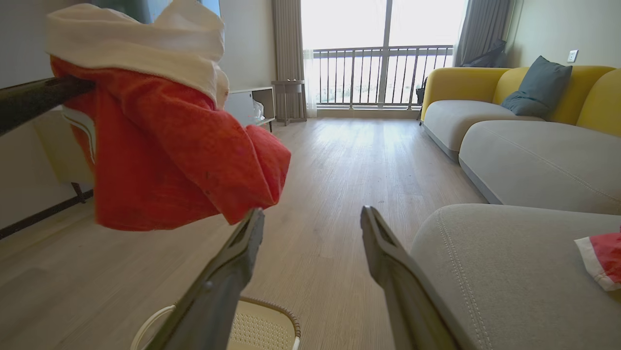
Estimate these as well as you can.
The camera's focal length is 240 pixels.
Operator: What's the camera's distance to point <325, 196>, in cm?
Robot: 134.0 cm
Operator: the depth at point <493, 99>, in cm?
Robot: 240.0 cm
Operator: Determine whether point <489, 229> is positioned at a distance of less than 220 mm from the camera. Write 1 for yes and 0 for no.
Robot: 0
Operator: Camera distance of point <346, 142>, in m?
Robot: 2.422 m
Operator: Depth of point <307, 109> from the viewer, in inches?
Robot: 151.2 in
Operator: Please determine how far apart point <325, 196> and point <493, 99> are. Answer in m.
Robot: 2.203 m
